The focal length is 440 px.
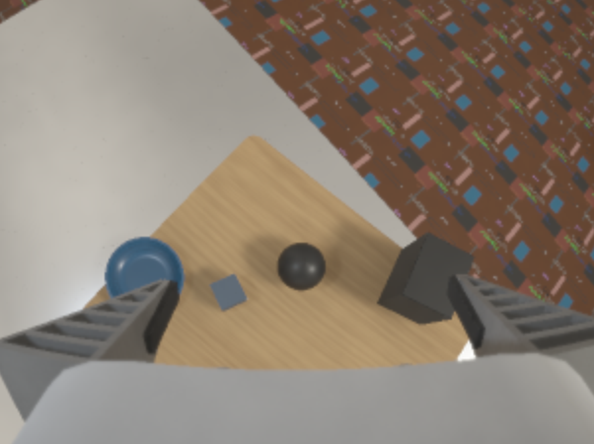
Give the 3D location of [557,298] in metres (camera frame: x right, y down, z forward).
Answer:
(0.824, 0.276, 1.236)

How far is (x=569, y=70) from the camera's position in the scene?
1.53 m

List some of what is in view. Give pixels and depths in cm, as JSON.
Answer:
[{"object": "box", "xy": [425, 279], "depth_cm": 40.4}, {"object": "bowl", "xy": [141, 265], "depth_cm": 44.7}, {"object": "cube", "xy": [227, 293], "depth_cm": 42.8}, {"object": "ball", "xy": [300, 267], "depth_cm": 42.3}]

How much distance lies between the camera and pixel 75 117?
1.594ft

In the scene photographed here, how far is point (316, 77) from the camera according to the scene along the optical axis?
4.424 feet

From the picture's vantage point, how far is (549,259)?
4.171ft

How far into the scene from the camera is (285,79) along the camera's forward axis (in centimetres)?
133.1

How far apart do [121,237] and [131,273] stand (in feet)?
0.14

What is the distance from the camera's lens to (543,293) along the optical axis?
4.056 ft

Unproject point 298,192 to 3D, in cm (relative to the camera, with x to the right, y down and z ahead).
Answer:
(0.2, -3.3, 49.7)

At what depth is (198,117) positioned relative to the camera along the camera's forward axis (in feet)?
1.66

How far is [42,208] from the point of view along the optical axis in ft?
1.48
